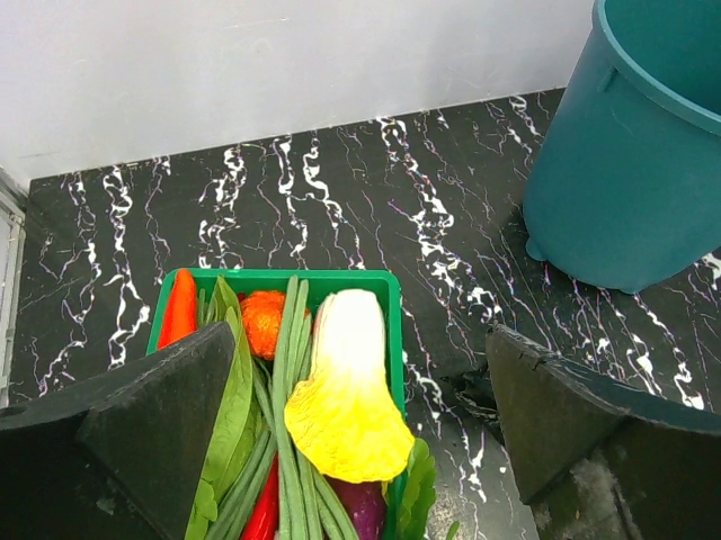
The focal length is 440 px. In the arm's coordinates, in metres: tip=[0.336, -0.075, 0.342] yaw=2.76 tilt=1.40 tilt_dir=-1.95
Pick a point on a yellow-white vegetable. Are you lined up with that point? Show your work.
Yellow-white vegetable: pixel (344, 422)
Going straight down, the gripper lands at: (351, 442)
Offset right in the image ≈ -0.007 m
Offset up in the image ≈ 0.017 m
Image right, in the arm's axes = (cos(yaw), sin(yaw)) = (cos(2.76), sin(2.76)) = (-0.928, 0.372)
Image up, in the arm's axes = (-sin(yaw), cos(yaw)) = (-0.372, -0.928)
Move = offset right · image right + offset up · image up = -0.007 · (-0.928, 0.372) + 0.017 · (-0.372, -0.928) = (0.000, -0.018) m
Target = tip + move = (0.336, -0.075) + (0.000, -0.018) = (0.336, -0.093) m
Distance to move = √(0.000² + (-0.018)²) = 0.018 m
Lined up (within 0.02 m)? 0.018 < 0.02, so yes
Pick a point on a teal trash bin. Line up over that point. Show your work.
Teal trash bin: pixel (622, 199)
Going straight down, the gripper lands at: (351, 442)
Offset right in the image ≈ 0.238 m
Offset up in the image ≈ 0.200 m
Image right, in the arm's axes = (cos(yaw), sin(yaw)) = (cos(2.76), sin(2.76)) = (-0.928, 0.372)
Image up, in the arm's axes = (-sin(yaw), cos(yaw)) = (-0.372, -0.928)
Move = offset right · image right + offset up · image up = 0.238 · (-0.928, 0.372) + 0.200 · (-0.372, -0.928) = (-0.295, -0.097) m
Target = tip + move = (0.336, -0.075) + (-0.295, -0.097) = (0.041, -0.172) m
Distance to move = √((-0.295)² + (-0.097)²) = 0.311 m
Lined up to begin with (within 0.02 m)? 0.311 ≥ 0.02, so no
